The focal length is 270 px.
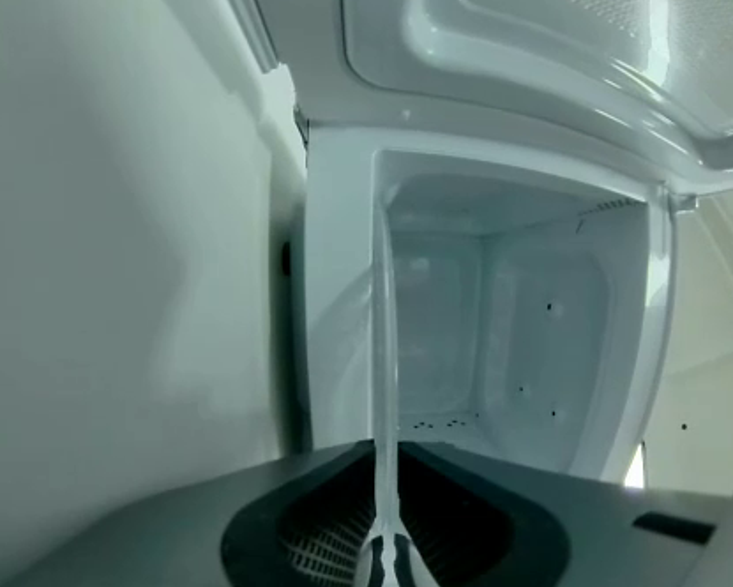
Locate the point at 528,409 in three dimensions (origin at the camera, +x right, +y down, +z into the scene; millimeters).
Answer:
(186, 134, 259)

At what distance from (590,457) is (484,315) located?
0.235 m

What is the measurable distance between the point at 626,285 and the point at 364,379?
18.0cm

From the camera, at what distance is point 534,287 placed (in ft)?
0.879

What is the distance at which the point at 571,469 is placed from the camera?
16.0cm

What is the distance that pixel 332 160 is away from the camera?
0.348 ft

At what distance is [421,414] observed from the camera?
38.7cm

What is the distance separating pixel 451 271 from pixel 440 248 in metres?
0.036

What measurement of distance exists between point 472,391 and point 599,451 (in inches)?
9.62

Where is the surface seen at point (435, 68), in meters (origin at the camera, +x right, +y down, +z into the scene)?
(0.019, -0.068, 0.065)

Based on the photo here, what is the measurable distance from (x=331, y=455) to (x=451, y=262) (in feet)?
1.052

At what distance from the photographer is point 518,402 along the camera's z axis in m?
0.283

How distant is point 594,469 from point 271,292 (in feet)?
0.831

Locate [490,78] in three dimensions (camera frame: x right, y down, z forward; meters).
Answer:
(0.037, -0.067, 0.065)

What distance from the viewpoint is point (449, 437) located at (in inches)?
13.34

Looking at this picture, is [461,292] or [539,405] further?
[461,292]

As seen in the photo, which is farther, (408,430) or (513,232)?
(408,430)

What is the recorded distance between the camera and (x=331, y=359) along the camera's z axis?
0.112 m

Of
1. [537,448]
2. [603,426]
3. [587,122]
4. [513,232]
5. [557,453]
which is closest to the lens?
[587,122]

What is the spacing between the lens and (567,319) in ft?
0.685

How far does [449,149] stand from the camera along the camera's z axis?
10.5 cm

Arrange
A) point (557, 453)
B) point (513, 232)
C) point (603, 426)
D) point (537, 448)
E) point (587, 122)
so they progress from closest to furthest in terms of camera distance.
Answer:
point (587, 122) → point (603, 426) → point (557, 453) → point (537, 448) → point (513, 232)

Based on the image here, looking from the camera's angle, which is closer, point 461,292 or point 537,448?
point 537,448
